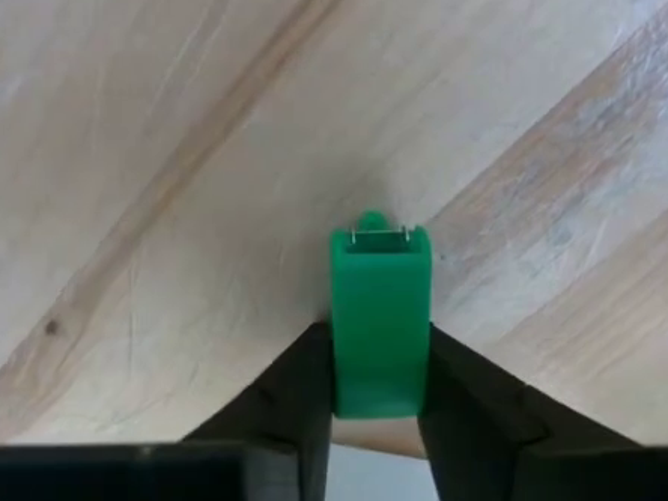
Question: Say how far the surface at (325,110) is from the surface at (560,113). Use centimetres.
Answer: 4.4

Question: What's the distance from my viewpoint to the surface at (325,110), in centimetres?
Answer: 8.0

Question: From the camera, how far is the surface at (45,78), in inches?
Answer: 2.7

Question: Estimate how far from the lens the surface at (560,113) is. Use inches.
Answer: 3.6

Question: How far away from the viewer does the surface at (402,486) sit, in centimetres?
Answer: 12.8

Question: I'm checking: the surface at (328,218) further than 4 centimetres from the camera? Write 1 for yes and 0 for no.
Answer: 1

